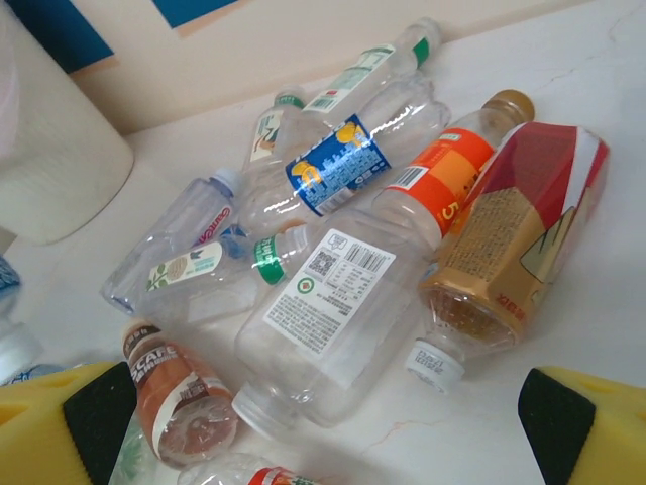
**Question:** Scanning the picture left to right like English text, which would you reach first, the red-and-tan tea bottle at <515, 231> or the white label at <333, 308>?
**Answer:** the white label

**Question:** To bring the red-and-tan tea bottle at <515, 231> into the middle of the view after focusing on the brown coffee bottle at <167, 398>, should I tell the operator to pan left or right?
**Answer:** right

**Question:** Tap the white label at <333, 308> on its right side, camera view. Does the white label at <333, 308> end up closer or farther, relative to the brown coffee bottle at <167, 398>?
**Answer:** closer

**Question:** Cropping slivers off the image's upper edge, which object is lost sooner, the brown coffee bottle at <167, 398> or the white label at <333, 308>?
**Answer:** the white label

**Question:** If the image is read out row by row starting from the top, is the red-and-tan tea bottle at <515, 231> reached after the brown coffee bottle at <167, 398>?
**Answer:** no

